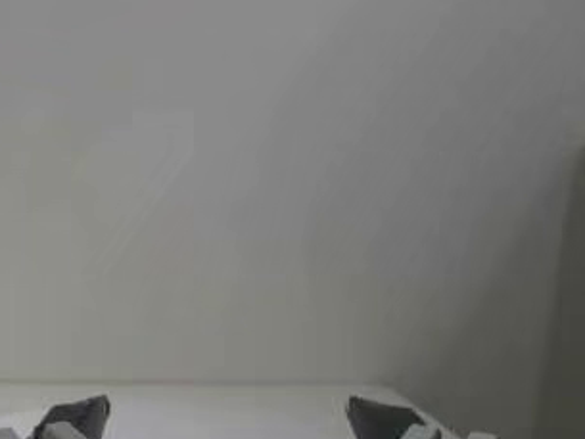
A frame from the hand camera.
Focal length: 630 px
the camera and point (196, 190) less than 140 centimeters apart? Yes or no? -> yes
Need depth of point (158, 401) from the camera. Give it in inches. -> 22.8
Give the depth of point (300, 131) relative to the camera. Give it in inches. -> 26.4
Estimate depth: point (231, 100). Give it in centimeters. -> 65.1
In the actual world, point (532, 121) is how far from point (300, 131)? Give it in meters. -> 0.262
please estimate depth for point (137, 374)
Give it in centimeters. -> 63.4
